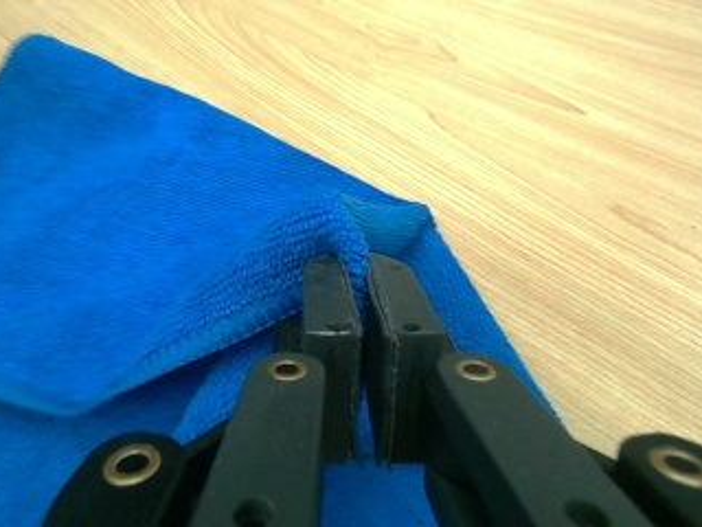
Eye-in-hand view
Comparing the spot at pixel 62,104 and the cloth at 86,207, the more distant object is the spot at pixel 62,104.
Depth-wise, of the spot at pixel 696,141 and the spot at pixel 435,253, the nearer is the spot at pixel 435,253.
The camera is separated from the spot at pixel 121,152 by 19.7 cm.
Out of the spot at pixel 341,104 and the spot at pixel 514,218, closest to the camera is the spot at pixel 514,218.
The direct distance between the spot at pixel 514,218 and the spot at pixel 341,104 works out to 10.2 cm.
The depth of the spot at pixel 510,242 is 18.9 cm.
